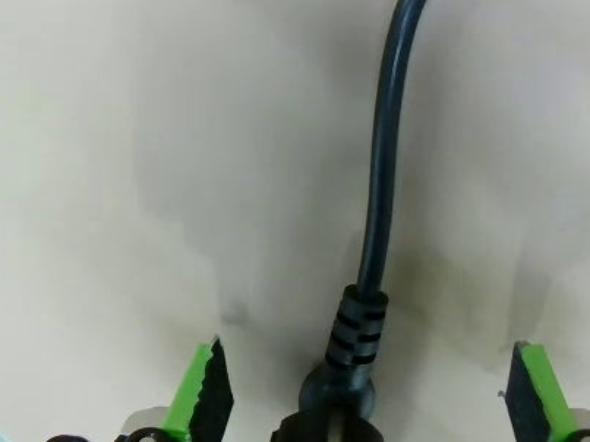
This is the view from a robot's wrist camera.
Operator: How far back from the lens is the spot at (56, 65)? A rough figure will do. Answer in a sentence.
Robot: The spot at (56, 65) sits 152 mm from the camera.
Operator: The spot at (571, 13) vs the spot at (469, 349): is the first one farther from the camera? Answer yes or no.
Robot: No
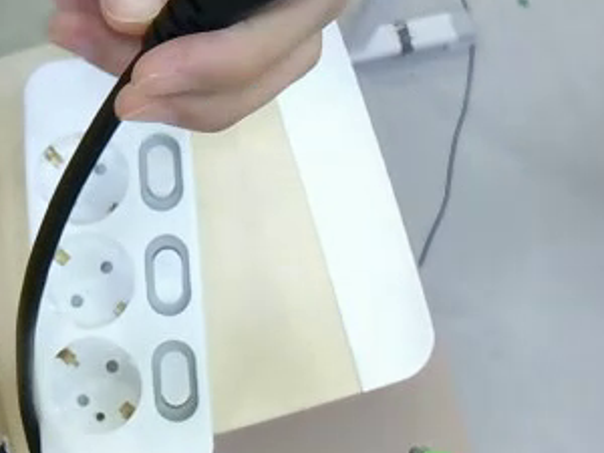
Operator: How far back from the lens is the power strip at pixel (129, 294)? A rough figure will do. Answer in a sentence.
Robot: The power strip at pixel (129, 294) sits 281 mm from the camera.
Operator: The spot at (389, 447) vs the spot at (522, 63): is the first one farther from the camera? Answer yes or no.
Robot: No
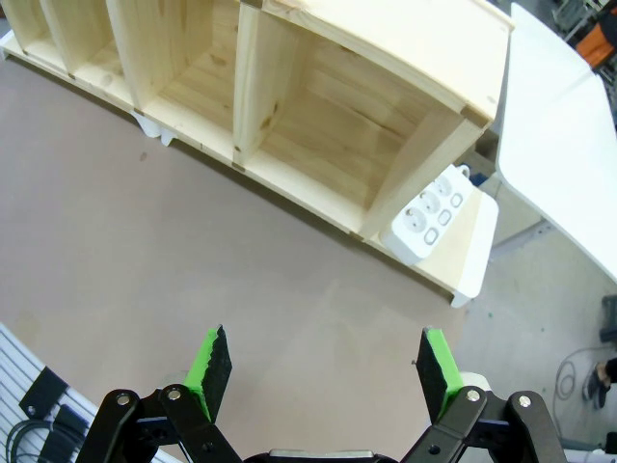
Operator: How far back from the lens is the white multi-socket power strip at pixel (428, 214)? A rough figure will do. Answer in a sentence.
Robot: The white multi-socket power strip at pixel (428, 214) sits 482 mm from the camera.
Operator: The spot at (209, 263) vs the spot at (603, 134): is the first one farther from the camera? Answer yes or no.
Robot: No
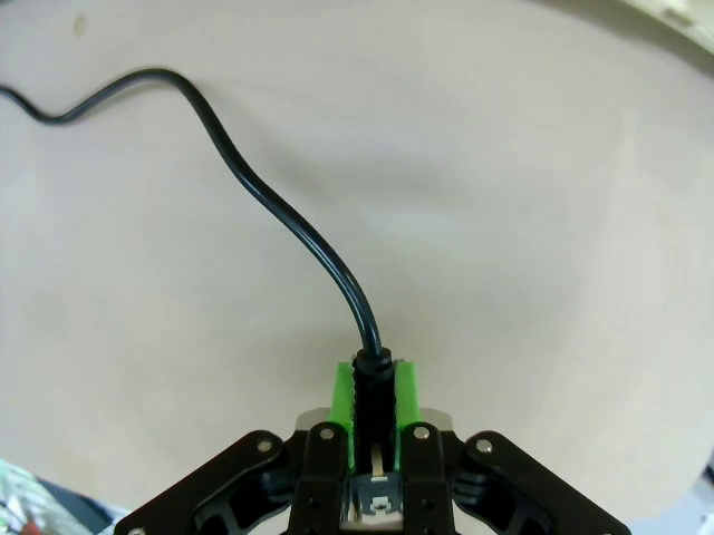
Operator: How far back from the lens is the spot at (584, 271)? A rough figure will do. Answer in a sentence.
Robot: The spot at (584, 271) sits 226 mm from the camera.
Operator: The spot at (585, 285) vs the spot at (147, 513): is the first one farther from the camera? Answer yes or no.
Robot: Yes
